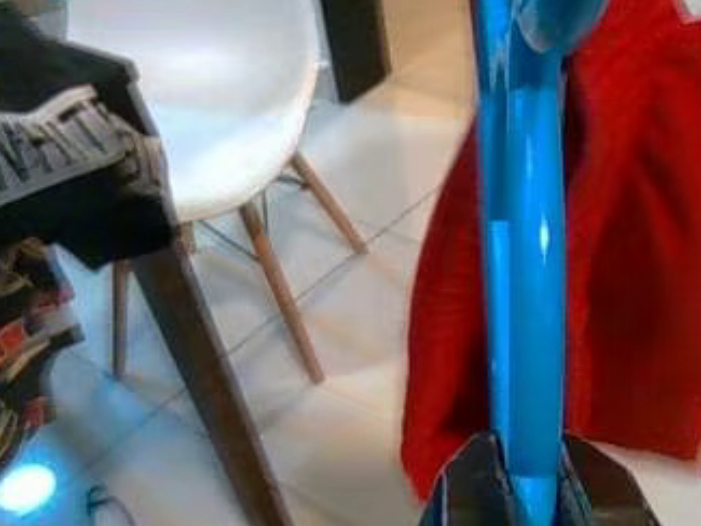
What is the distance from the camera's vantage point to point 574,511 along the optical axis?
0.266 feet

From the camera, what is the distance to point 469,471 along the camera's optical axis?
0.287 ft

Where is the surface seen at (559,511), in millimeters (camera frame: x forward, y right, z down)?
(85, 21, 25)

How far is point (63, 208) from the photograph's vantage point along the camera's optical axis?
0.69 metres

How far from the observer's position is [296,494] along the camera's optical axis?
48.10 inches

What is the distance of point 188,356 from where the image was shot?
96.1cm

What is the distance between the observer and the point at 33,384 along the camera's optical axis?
741mm

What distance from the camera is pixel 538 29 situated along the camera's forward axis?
0.09m

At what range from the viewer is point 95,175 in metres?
0.70

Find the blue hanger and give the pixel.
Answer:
(523, 229)

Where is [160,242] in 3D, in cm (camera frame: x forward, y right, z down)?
(79.7, -16.5, -1.7)

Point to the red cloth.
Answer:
[626, 253]
